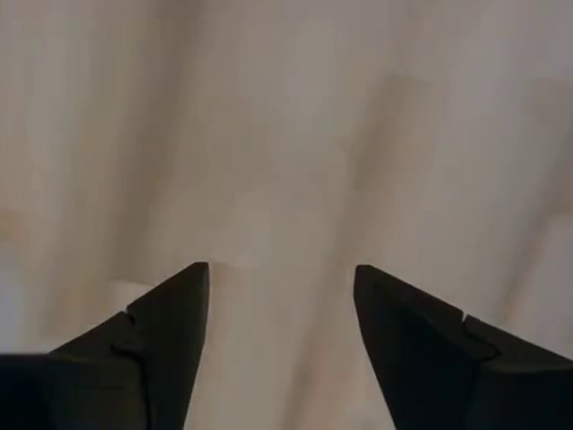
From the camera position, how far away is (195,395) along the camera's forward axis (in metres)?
0.265

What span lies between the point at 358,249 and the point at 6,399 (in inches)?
9.20

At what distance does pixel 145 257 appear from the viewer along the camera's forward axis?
0.234 metres

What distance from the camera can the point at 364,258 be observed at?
258 millimetres

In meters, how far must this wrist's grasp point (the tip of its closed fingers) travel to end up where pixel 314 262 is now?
0.145

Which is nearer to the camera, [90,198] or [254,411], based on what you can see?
[90,198]

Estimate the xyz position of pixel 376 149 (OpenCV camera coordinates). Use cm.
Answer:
(5.4, -3.9, 24.1)

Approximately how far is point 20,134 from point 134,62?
77 mm

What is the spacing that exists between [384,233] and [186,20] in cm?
17.3

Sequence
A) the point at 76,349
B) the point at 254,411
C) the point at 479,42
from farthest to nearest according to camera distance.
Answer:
the point at 254,411
the point at 479,42
the point at 76,349

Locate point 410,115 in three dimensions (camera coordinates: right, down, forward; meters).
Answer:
(0.073, -0.060, 0.239)

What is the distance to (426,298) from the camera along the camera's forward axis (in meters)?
0.087

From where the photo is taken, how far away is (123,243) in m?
0.230

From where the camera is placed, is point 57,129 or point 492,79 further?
point 492,79

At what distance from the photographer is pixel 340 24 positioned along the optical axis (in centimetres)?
22.0

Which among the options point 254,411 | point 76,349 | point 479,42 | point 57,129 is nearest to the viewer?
point 76,349

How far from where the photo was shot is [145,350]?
5.9 centimetres

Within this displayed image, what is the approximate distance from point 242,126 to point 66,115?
0.328ft

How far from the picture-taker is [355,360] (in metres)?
0.277

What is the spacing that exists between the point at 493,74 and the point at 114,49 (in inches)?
8.68

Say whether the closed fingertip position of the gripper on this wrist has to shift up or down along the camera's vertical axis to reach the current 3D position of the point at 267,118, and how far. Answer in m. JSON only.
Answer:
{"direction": "up", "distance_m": 0.076}

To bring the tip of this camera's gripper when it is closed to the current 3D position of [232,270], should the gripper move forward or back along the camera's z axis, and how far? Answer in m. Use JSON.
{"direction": "forward", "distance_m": 0.136}

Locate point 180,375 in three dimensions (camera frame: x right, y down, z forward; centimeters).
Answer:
(-2.2, 3.3, 7.8)

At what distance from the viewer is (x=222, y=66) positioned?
8.46 inches

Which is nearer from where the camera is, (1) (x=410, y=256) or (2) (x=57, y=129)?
(2) (x=57, y=129)

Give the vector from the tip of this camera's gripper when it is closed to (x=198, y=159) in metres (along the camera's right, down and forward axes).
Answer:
(-0.053, -0.053, 0.115)

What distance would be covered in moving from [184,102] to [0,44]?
10.2 centimetres
